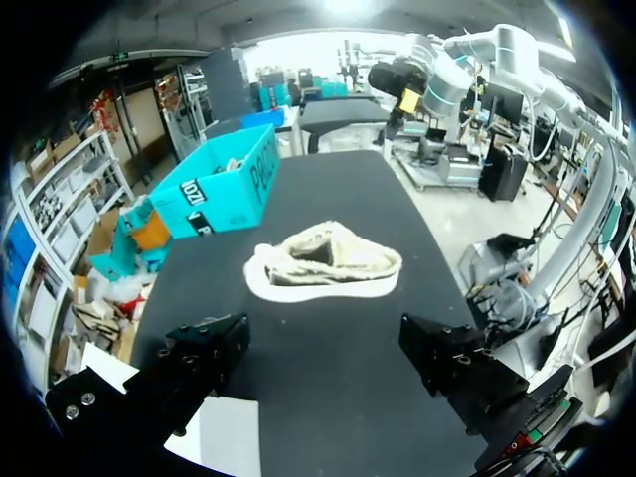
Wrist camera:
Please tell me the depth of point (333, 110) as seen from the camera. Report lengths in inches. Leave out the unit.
57.4
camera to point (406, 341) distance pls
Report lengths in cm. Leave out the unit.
9.3
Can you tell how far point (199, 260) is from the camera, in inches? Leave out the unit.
17.1
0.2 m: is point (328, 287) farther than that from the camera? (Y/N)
Y
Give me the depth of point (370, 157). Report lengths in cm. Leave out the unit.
72.3
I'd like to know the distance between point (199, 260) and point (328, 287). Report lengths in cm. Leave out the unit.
32.0
